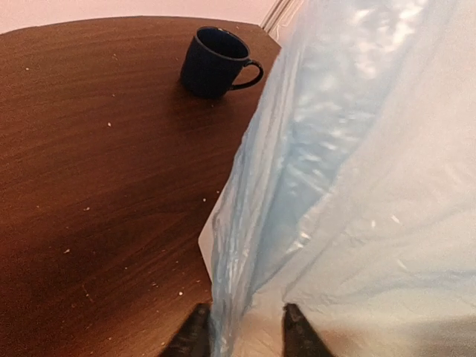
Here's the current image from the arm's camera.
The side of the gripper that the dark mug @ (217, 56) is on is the left.
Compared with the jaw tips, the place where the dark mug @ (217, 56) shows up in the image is higher.
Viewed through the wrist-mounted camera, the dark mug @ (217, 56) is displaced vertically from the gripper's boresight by 12 cm up.
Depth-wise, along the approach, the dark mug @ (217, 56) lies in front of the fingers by 28 cm.
